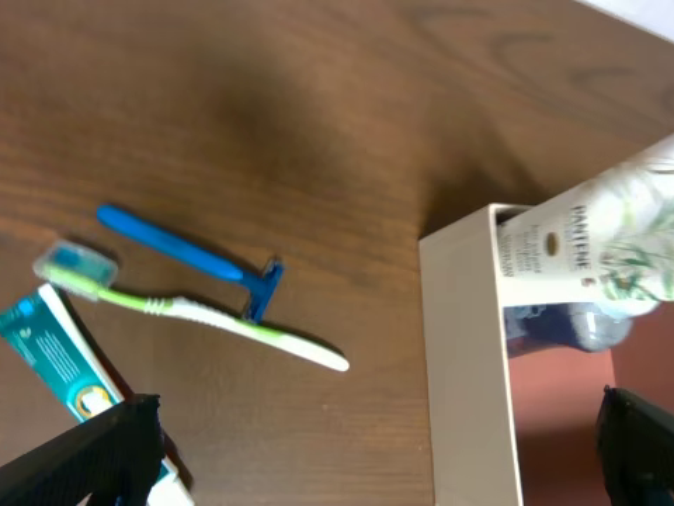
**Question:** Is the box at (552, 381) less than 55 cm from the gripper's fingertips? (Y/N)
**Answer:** Y

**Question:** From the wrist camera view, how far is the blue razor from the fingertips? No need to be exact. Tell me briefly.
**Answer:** The gap is 23 cm.

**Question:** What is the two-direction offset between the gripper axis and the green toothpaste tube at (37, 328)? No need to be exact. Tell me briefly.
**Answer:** Move 18 cm to the left and 7 cm down.

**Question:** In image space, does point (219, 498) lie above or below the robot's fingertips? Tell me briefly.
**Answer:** Point (219, 498) appears below the robot's fingertips in the shot.

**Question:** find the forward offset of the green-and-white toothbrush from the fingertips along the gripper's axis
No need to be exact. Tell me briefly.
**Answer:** Close to 16 cm.

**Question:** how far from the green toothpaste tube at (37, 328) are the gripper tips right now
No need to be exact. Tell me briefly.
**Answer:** approx 23 cm

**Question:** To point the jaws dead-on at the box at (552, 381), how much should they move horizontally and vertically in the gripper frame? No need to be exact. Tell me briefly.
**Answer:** Move 15 cm to the right and 18 cm down.

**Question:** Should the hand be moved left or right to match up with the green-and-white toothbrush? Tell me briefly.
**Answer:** My answer: left.

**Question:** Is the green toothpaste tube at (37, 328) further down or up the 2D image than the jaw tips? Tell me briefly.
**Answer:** In the 2D image, the green toothpaste tube at (37, 328) appears further up.

